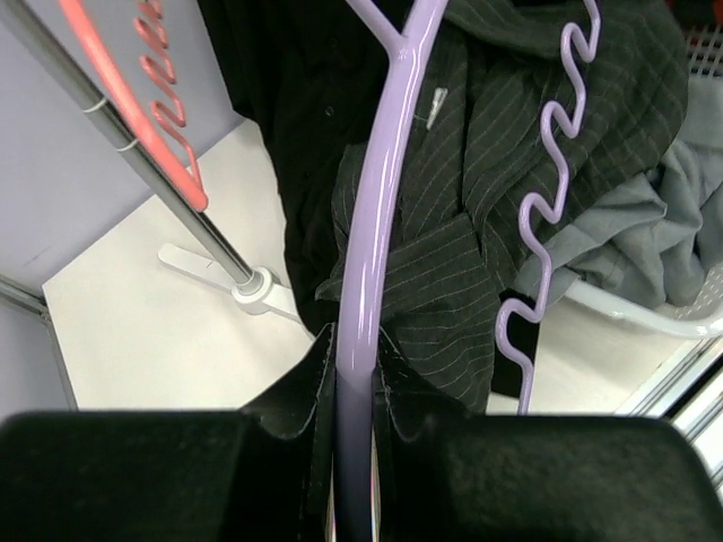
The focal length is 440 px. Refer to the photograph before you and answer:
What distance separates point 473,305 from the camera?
308 mm

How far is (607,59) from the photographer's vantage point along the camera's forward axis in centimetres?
30.2

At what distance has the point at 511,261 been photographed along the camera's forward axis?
12.46 inches

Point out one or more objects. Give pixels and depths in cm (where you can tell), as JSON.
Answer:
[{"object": "dark pinstriped shirt", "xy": [452, 260], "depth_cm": 30.2}, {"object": "purple hanger", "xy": [379, 203]}]

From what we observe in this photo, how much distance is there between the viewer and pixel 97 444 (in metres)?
0.032

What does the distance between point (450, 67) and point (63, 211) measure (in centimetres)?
64.3

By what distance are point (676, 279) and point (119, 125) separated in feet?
1.512

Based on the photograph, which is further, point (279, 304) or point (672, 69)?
point (279, 304)

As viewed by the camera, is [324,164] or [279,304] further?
[324,164]

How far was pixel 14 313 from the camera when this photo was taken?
68.6cm

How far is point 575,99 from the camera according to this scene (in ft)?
1.012

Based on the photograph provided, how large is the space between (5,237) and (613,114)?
803mm

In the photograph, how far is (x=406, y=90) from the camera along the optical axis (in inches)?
4.23

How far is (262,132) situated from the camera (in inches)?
25.69

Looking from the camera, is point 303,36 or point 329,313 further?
point 303,36

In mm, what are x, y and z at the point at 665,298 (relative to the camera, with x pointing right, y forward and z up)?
(255, 367, -20)

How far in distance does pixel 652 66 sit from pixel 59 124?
704mm

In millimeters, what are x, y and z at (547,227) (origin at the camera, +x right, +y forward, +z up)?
(132, 315, 34)
